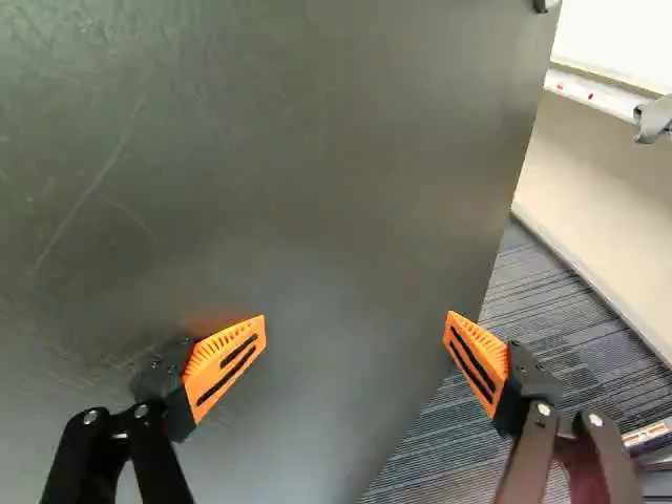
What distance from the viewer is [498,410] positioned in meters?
0.12

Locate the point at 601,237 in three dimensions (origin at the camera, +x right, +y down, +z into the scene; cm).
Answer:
(95.1, -9.3, 91.5)

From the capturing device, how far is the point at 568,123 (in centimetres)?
94.1

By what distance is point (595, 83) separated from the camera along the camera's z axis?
0.68 m

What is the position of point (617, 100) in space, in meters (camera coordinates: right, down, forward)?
(0.700, -0.417, 0.617)

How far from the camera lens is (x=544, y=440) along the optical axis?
0.09m

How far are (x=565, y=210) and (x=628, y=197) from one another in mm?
242

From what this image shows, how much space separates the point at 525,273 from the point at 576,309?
0.22m

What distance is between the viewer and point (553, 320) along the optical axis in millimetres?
965

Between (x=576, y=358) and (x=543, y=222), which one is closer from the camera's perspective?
(x=576, y=358)

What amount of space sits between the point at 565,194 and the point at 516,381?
1.27 m

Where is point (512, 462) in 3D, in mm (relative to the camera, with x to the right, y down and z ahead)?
(57, 68, 83)

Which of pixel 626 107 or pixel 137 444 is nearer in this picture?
pixel 137 444

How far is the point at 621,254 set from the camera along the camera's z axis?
0.86 m

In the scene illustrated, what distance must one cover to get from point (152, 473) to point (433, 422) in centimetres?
98.0

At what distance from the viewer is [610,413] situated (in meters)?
0.76

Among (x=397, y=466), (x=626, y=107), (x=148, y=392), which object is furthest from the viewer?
(x=397, y=466)

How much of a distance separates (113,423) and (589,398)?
119.3 cm

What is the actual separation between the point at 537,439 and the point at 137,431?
147 millimetres

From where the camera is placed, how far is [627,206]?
2.646ft

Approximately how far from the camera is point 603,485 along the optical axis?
76 mm

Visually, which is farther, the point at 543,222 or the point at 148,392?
the point at 543,222

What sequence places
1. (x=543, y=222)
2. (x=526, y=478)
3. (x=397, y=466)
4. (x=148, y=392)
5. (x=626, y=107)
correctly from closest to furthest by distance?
(x=526, y=478) < (x=148, y=392) < (x=626, y=107) < (x=397, y=466) < (x=543, y=222)
